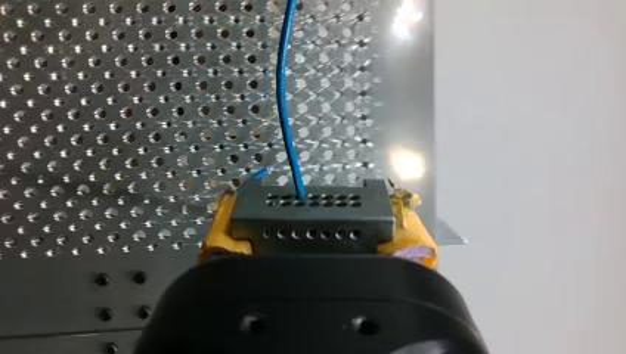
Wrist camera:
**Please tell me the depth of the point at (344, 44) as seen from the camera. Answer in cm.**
Looks like 36.3 centimetres.

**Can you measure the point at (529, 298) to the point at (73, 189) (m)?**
It's about 0.424 metres.

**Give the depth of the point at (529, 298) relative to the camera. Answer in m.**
Somewhere near 0.432 metres.

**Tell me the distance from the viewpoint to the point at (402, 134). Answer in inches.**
The camera is 14.8 inches from the point at (402, 134).

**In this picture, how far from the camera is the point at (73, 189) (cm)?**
The depth is 35.5 centimetres.

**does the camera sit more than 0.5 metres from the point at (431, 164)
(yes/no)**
No

